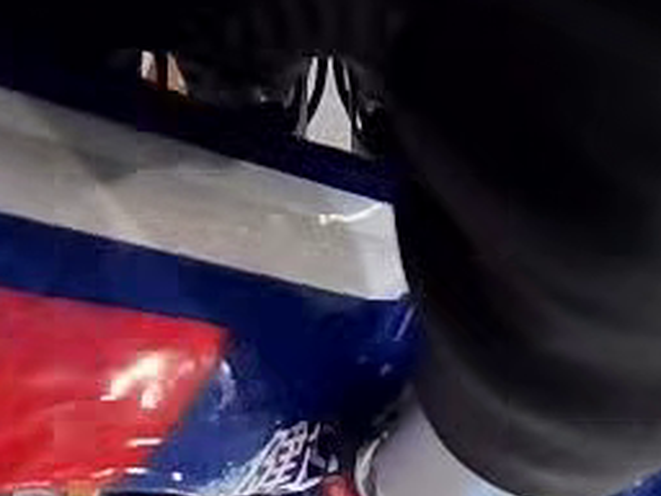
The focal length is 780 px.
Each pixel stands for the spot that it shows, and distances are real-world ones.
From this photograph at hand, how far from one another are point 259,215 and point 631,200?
49 mm

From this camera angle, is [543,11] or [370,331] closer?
[543,11]

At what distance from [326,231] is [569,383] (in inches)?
1.53

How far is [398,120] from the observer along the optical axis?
7.6 centimetres

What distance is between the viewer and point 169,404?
0.112 meters

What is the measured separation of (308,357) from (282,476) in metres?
0.027

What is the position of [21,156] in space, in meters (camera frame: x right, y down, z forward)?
(-0.033, -0.009, 0.090)

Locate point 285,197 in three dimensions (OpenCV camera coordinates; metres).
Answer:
(-0.005, -0.006, 0.098)

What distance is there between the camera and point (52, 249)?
0.095m

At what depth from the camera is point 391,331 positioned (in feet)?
0.398

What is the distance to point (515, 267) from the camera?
0.071 m

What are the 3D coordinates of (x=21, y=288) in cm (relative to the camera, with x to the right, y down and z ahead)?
(-3.7, 0.5, 9.6)

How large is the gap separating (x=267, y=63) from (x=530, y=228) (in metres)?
0.036

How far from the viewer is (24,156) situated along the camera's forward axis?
0.090 m

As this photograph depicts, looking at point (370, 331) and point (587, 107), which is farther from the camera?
point (370, 331)

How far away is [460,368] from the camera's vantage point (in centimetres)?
8.3

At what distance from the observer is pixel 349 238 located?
0.104 metres

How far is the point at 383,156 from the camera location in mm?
92

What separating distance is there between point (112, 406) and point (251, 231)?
1.30 inches
